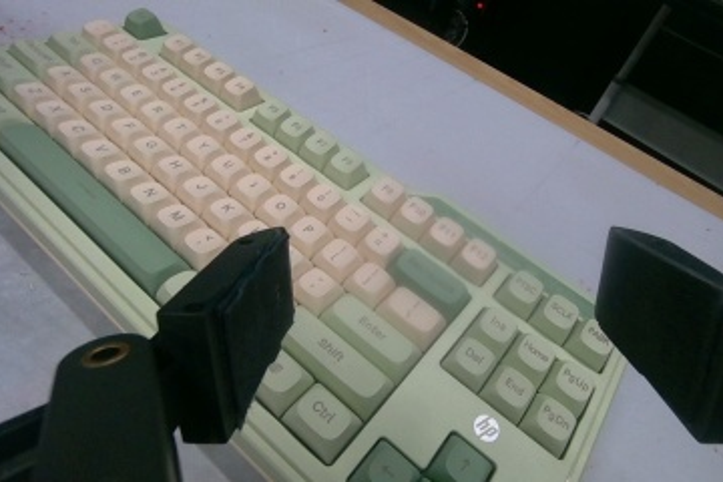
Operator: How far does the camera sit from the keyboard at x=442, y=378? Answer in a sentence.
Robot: The z-distance from the camera to the keyboard at x=442, y=378 is 17.5 cm.
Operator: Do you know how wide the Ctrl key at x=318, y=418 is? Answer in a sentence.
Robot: To fit around the Ctrl key at x=318, y=418, the fingers should spread 2.2 cm.
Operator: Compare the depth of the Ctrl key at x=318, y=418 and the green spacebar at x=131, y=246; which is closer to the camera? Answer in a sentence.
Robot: Measured from the camera, the closer of the Ctrl key at x=318, y=418 and the green spacebar at x=131, y=246 is the Ctrl key.
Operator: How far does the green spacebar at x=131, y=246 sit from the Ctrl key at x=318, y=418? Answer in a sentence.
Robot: The distance from the Ctrl key at x=318, y=418 to the green spacebar at x=131, y=246 is 10.4 cm.
